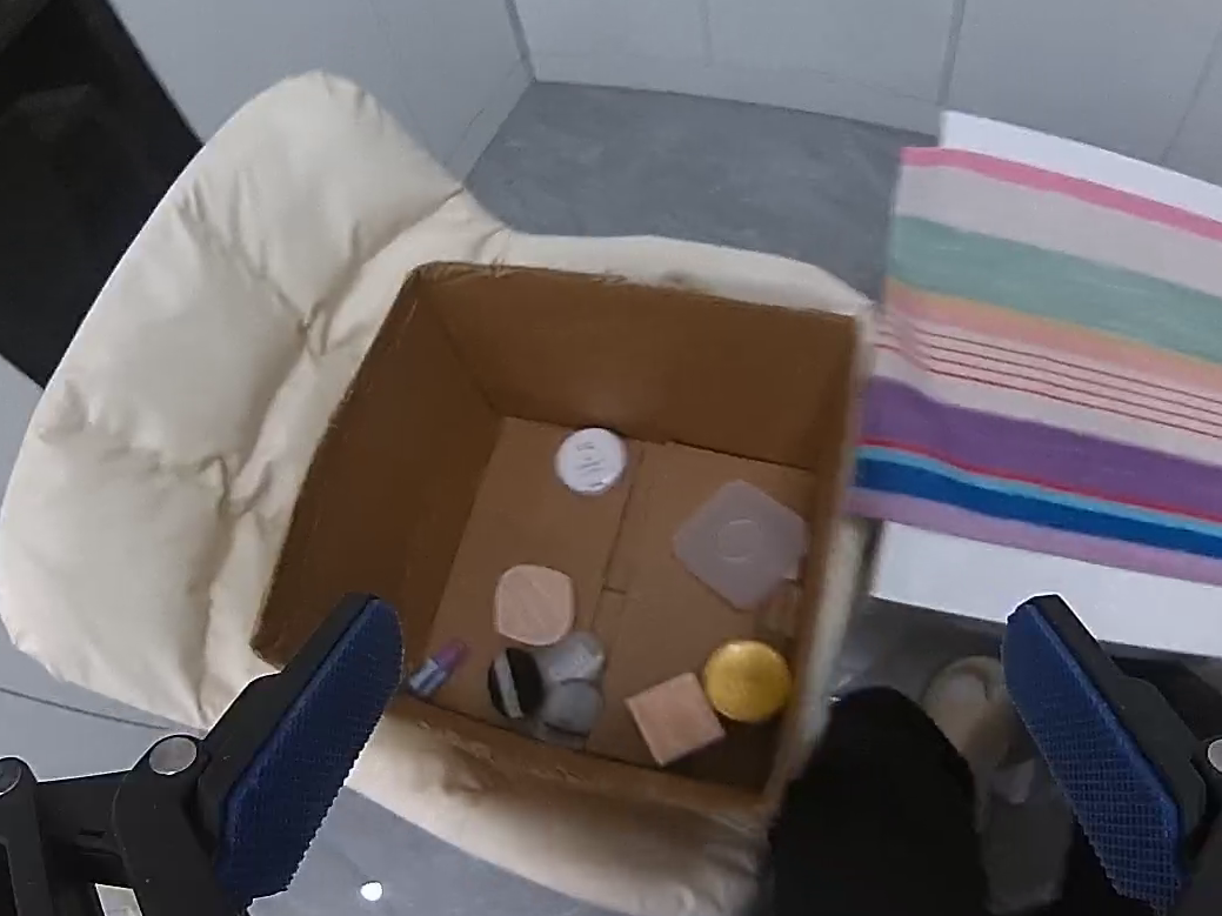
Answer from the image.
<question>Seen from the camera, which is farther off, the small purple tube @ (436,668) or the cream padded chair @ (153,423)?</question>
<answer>the small purple tube</answer>
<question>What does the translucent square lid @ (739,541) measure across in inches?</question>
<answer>3.4 inches</answer>
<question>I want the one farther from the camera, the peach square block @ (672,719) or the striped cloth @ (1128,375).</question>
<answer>the striped cloth</answer>
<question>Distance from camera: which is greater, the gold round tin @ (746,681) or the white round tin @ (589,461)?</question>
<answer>the white round tin</answer>
